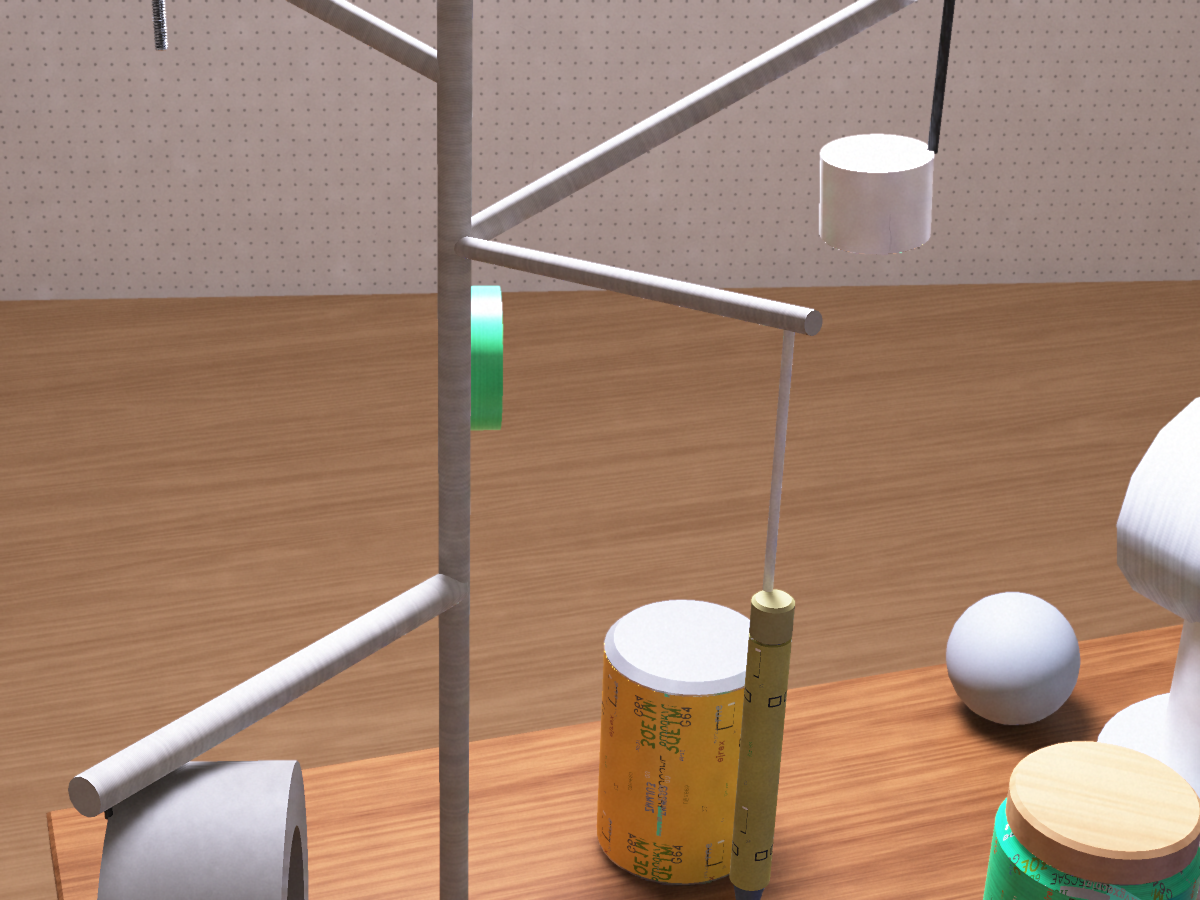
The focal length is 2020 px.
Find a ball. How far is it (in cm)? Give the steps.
Position in the image: (1013, 658)
Edges: (953, 628), (1073, 688)
Size in pixels = √((1073 − 953)² + (688 − 628)²) = 134 px
Real size ≈ 6.6 cm
Distance from the camera = focal length × real size ÷ size in pixels = 2020 × 6.6 ÷ 134 = 99.5 cm
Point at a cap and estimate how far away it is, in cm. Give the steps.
Position in the image: (876, 194)
Edges: (820, 194), (931, 195)
Size in pixels = √((931 − 820)² + (195 − 194)²) = 111 px
Real size ≈ 3.7 cm
Distance from the camera = focal length × real size ÷ size in pixels = 2020 × 3.7 ÷ 111 = 67.3 cm
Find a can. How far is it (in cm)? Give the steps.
Position in the image: (671, 740)
Edges: (657, 883), (679, 600)
Size in pixels = √((679 − 657)² + (883 − 600)²) = 284 px
Real size ≈ 12.6 cm
Distance from the camera = focal length × real size ÷ size in pixels = 2020 × 12.6 ÷ 284 = 89.6 cm
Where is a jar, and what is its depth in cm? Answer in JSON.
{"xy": [1095, 828], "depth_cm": 71.6}
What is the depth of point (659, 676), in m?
0.860
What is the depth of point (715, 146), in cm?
330.1
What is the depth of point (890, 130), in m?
3.326
